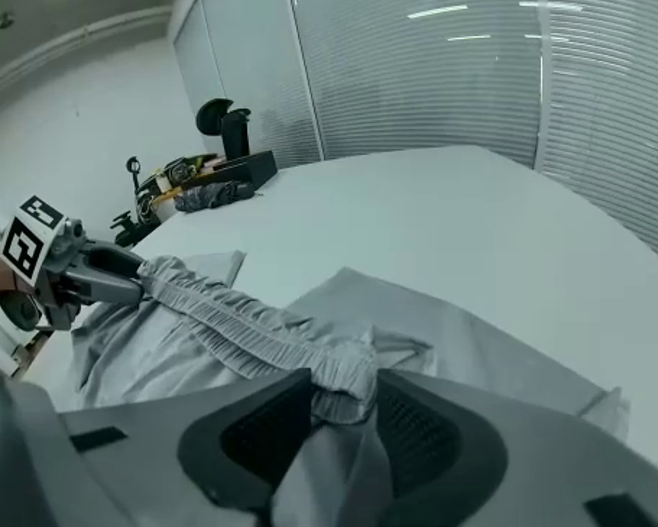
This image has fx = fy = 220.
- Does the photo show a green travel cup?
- No.
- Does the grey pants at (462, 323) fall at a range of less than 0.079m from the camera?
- No.
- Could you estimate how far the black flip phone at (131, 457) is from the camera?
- I'd need a view that shows the black flip phone, and this one doesn't.
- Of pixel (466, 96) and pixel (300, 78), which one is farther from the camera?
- pixel (300, 78)
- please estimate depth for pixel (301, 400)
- Roughly 0.091m.
